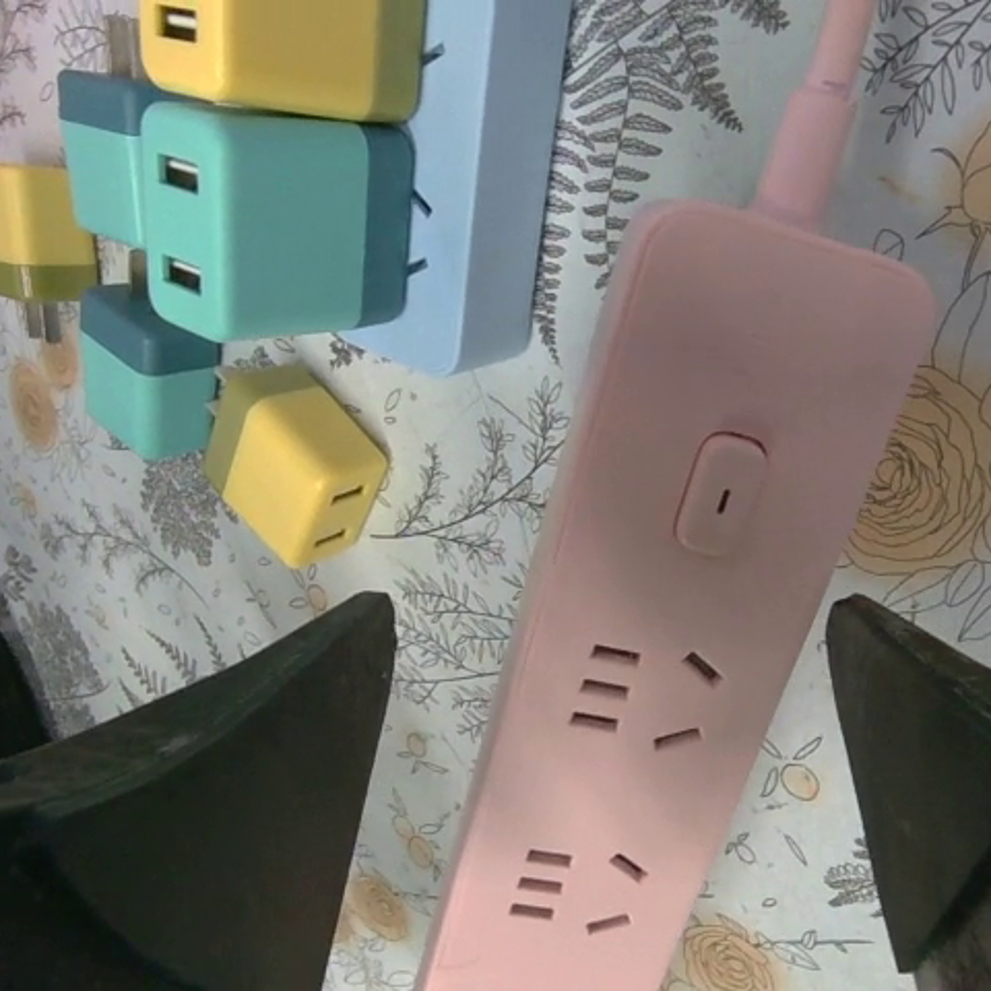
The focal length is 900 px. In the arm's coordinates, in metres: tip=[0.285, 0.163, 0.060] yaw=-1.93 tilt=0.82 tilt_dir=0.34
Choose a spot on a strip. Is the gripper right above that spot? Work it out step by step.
Strip: at (702, 599)
Going straight down, the gripper lands at: (610, 615)
Error right in the picture: about 0.024 m
Error up in the picture: about 0.012 m
Picture right, in the arm's axes = (cos(yaw), sin(yaw)) = (cos(-1.93), sin(-1.93)) = (-0.352, -0.936)
Picture up, in the arm's axes = (-sin(yaw), cos(yaw)) = (0.936, -0.352)
Move = error right * picture right + error up * picture up = 0.024 * (-0.352, -0.936) + 0.012 * (0.936, -0.352) = (0.003, -0.027) m
Target = tip + move = (0.285, 0.163) + (0.003, -0.027) = (0.288, 0.136) m
Length of the move = sqrt(0.003^2 + (-0.027)^2) = 0.027 m
Lined up (within 0.02 m)? 0.027 >= 0.02, so no
